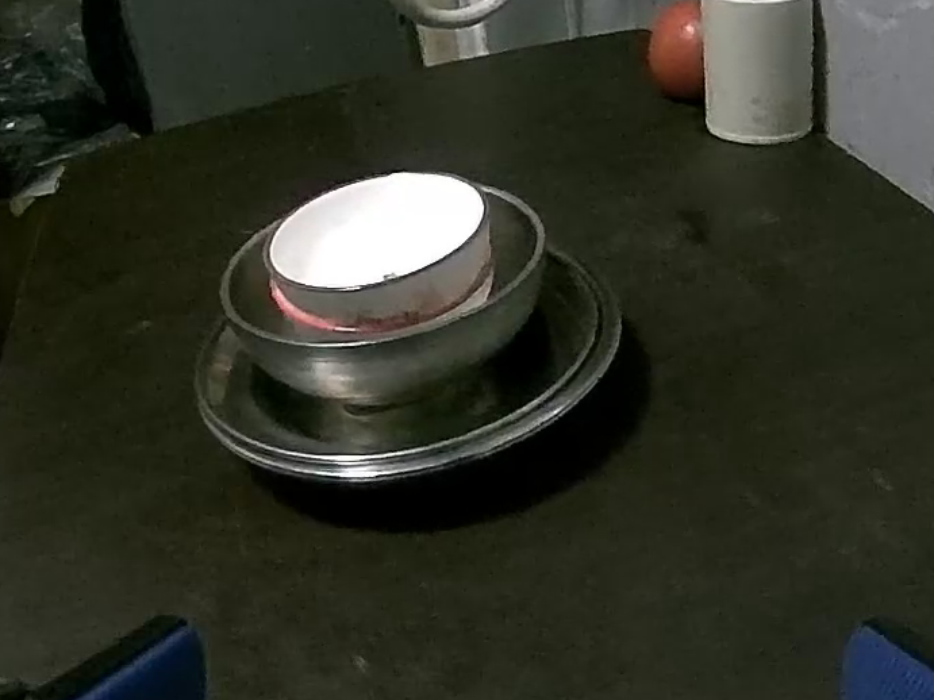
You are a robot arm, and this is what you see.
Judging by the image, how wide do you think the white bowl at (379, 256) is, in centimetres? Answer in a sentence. A grasp on the white bowl at (379, 256) requires a jaw opening of about 8.2 centimetres.
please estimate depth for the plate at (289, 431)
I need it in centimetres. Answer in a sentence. The z-distance from the camera to the plate at (289, 431) is 35.7 centimetres.
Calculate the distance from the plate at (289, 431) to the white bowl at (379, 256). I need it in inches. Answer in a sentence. The plate at (289, 431) and the white bowl at (379, 256) sit about 2.8 inches from each other.
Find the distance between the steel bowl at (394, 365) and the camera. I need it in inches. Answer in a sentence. In camera coordinates, the steel bowl at (394, 365) has a depth of 13.8 inches.
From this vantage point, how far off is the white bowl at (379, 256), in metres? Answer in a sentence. Relative to the camera, the white bowl at (379, 256) sits at a depth of 0.367 metres.
